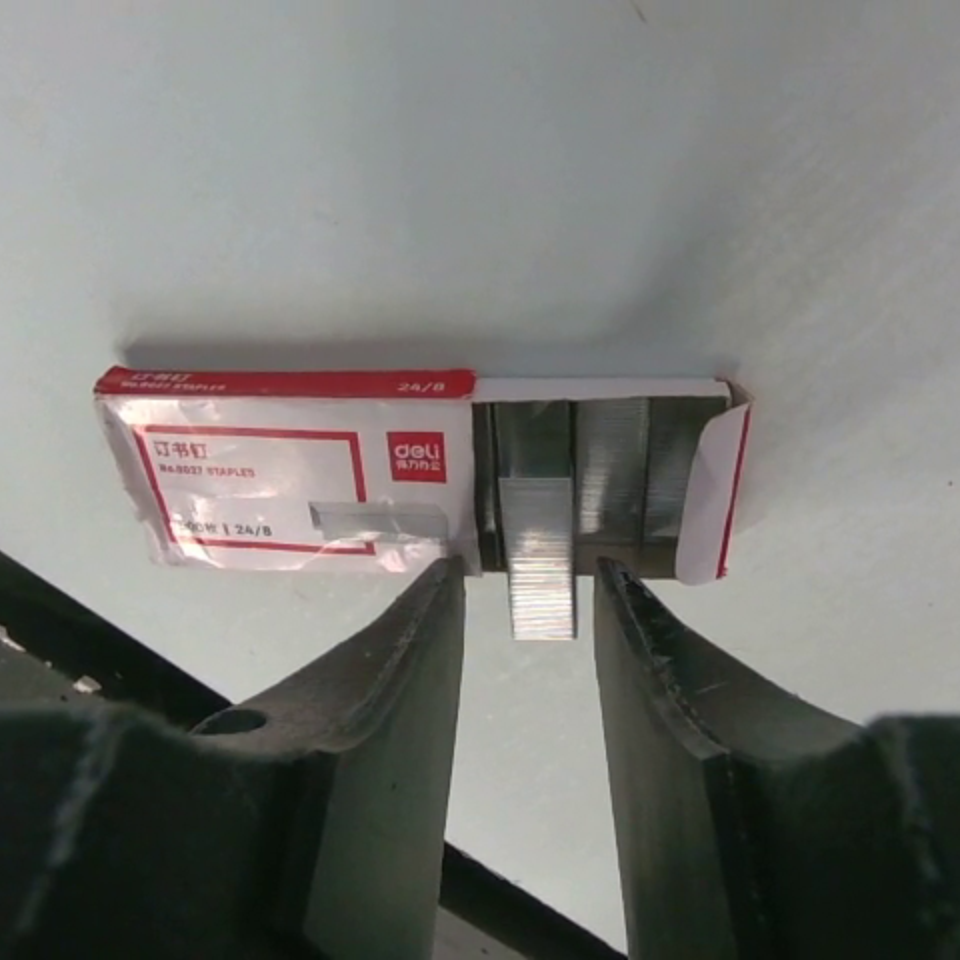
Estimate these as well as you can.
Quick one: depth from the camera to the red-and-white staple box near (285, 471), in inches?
5.7in
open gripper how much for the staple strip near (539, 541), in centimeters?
1.3cm
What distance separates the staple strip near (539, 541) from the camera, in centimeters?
15.1cm
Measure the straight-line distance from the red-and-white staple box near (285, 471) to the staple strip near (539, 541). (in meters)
0.049m
